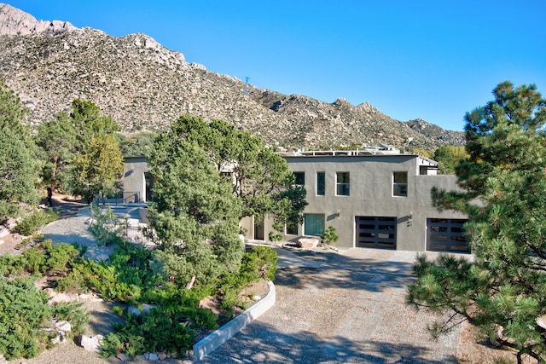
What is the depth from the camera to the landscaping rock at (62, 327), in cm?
892.2
